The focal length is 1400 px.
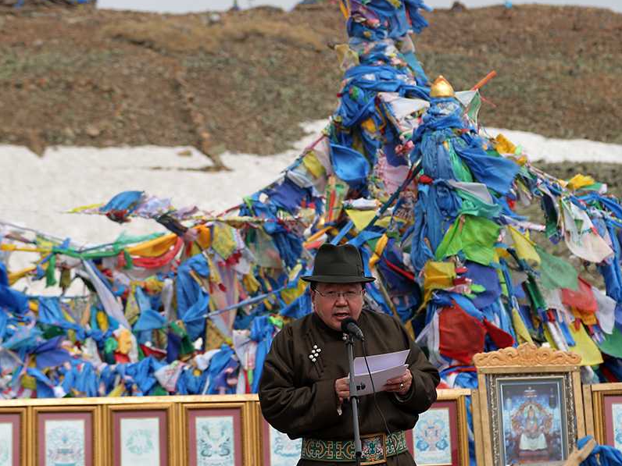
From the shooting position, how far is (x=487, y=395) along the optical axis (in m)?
7.80

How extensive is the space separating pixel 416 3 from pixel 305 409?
700cm

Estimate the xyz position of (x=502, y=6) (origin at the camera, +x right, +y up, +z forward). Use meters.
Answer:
(7.83, 9.31, 56.74)

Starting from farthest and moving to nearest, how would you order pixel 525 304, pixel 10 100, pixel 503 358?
pixel 10 100 > pixel 525 304 > pixel 503 358

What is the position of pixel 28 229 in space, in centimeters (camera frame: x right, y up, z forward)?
(-243, 4, 1222)

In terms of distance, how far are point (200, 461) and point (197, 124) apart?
28057 millimetres

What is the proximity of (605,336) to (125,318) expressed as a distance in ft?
13.8

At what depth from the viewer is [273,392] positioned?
19.1ft

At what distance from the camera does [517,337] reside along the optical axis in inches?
408

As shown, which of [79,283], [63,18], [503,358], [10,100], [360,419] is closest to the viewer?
[360,419]

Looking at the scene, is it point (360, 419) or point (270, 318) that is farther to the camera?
point (270, 318)

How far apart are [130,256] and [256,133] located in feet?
78.1

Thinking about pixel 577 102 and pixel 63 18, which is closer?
pixel 577 102

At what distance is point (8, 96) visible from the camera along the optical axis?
38.3 metres

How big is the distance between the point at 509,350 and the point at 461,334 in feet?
6.63

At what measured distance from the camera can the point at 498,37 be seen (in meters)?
51.3

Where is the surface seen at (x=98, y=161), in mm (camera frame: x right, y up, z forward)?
(-4895, 1650, 32636)

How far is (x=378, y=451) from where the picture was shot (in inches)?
233

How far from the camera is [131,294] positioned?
40.5ft

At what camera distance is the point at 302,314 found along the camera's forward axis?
10.9 m

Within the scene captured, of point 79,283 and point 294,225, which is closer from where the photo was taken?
point 294,225

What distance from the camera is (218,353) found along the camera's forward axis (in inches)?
427

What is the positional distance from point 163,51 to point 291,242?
114ft
